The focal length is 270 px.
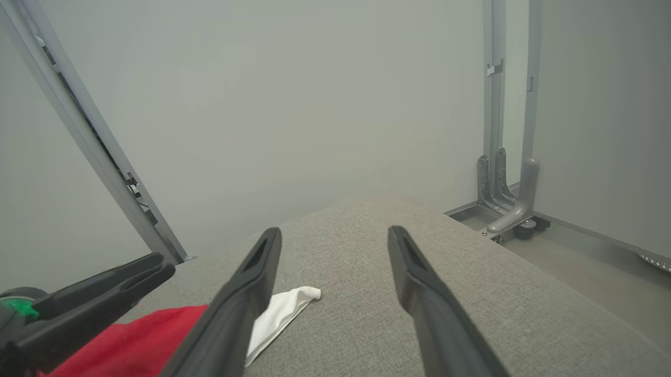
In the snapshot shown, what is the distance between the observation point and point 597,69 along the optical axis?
545mm

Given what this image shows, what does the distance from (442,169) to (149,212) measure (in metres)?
0.855

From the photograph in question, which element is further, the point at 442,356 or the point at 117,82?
the point at 117,82

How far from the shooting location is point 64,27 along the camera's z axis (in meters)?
0.512

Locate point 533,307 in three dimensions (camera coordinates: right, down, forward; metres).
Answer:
(0.182, 0.109, 0.232)

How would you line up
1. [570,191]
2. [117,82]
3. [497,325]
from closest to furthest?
[497,325] < [117,82] < [570,191]

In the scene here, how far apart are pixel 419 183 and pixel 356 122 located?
0.966ft

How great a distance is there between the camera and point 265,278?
0.080 meters

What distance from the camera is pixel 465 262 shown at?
0.300 metres

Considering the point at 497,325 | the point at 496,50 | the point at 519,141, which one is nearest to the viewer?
the point at 497,325

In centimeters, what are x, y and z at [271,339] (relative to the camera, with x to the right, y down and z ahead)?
(-6.2, 14.6, 24.3)

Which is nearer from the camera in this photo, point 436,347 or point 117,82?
point 436,347

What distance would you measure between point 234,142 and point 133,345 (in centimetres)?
50.6

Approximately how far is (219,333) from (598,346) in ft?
0.919

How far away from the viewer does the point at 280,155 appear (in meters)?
0.710

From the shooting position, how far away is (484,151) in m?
0.885

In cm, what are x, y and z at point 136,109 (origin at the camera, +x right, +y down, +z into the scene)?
(-44.3, -17.7, 59.1)

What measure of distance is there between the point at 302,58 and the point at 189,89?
0.883 ft

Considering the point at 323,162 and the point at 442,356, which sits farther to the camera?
the point at 323,162

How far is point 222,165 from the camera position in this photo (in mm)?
678

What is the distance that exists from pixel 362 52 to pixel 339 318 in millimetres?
637

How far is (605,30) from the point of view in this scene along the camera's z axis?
511 mm

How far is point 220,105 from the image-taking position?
0.637 m
